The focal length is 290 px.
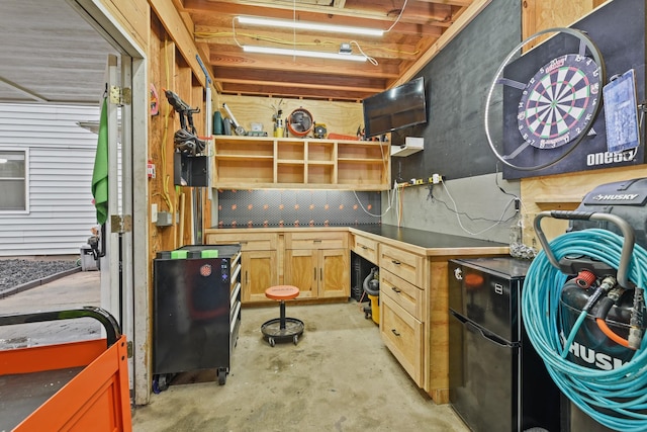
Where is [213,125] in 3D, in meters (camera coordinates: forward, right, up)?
(3.93, -1.47, 1.21)

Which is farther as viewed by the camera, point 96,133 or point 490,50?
point 96,133

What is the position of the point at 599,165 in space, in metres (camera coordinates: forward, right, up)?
(1.45, 1.37, 0.25)

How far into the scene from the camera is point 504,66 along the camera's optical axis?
81.5 inches

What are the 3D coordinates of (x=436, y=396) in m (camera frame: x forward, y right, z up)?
(1.89, 0.73, -1.16)

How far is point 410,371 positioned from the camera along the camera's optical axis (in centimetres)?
200

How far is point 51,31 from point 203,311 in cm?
290

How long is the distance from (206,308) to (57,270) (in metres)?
4.91

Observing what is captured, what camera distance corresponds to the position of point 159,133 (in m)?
2.21

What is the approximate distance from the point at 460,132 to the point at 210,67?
3106 mm

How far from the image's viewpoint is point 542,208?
182cm

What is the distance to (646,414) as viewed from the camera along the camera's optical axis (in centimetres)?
83

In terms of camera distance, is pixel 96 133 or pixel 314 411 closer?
pixel 314 411

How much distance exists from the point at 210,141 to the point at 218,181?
21.8 inches

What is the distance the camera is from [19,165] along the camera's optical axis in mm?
6289

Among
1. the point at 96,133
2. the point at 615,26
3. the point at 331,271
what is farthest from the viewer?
the point at 96,133

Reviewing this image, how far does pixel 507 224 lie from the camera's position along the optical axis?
207 centimetres

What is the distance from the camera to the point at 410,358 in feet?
6.64

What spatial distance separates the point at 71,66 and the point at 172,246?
2841 mm

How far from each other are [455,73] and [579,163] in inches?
62.5

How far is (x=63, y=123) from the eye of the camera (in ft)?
20.9

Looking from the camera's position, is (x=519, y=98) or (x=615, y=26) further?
(x=519, y=98)

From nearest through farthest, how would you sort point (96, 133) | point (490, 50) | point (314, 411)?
point (314, 411) < point (490, 50) < point (96, 133)
